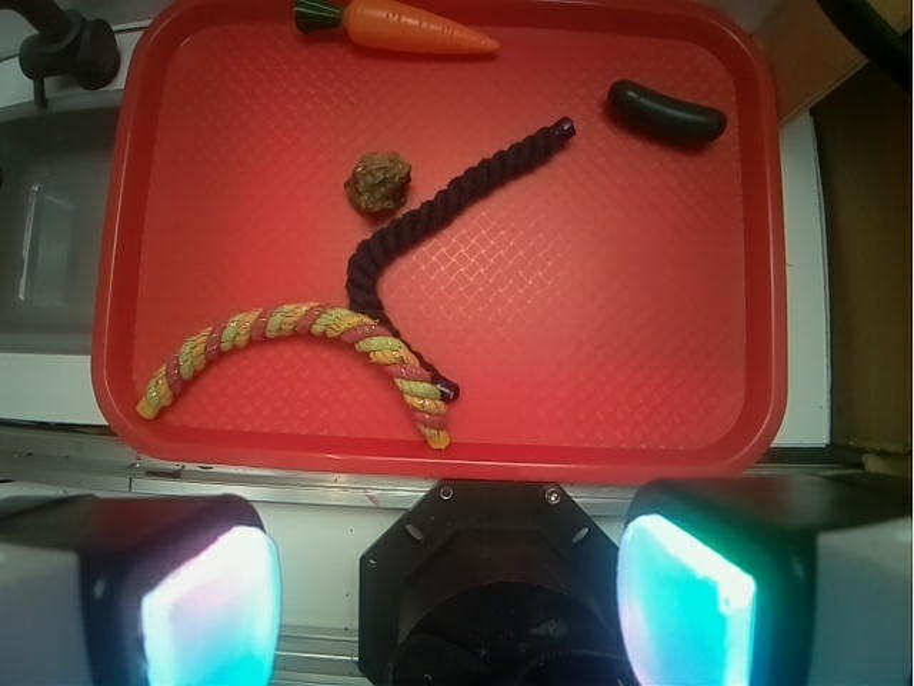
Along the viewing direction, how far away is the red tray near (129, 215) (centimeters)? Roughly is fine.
Maybe 29 centimeters.

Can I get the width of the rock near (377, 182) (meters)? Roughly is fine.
Maybe 0.04 meters.

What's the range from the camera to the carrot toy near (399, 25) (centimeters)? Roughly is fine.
28 centimeters, roughly.

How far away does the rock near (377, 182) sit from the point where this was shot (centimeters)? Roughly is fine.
That's 26 centimeters.

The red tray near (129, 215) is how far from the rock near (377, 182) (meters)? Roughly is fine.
About 0.17 meters, straight-line.

